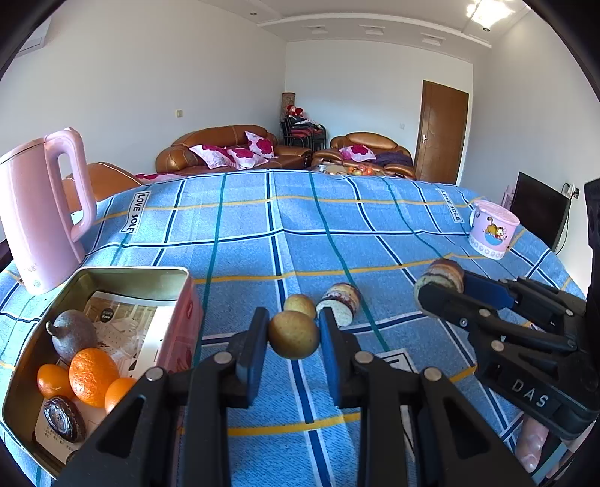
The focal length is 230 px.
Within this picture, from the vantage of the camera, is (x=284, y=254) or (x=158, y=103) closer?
(x=284, y=254)

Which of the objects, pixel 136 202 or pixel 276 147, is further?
pixel 276 147

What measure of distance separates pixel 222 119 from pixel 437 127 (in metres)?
3.58

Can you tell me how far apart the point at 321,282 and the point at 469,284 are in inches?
5.86

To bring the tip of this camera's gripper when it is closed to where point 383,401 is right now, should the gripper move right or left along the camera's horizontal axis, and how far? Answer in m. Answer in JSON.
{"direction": "right", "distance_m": 0.028}

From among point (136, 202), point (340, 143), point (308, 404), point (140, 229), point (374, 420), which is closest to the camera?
point (374, 420)

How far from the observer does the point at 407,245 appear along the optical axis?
314 mm

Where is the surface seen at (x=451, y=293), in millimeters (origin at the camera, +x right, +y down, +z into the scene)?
(91, 22, 108)

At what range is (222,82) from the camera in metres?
2.38

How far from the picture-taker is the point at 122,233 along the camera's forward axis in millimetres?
291

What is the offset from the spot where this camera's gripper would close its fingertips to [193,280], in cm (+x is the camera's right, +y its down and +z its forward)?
(-8.4, -1.5, 4.9)

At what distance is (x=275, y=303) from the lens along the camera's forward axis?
8.54 inches

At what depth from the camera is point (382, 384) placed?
6.3 cm

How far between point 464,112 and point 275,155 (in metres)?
3.52

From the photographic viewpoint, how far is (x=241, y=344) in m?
0.09

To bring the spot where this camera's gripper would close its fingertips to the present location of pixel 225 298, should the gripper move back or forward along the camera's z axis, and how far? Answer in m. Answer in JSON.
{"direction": "forward", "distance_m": 0.085}

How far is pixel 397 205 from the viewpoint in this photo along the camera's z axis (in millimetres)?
390

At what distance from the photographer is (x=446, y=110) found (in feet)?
9.03

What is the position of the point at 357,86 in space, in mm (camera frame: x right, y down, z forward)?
(1152, -3064, 3189)

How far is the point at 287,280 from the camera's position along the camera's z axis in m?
0.24

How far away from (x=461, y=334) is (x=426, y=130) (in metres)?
4.34

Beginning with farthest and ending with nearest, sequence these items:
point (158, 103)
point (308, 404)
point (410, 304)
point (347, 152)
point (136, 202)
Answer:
point (347, 152) → point (158, 103) → point (136, 202) → point (410, 304) → point (308, 404)

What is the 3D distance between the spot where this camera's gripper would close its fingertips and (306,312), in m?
0.06

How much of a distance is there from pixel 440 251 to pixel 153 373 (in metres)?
0.36

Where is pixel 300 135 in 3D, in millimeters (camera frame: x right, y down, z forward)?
(129, -2050, 3519)

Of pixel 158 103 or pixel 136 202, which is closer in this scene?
pixel 136 202

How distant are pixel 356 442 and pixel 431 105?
4574 mm
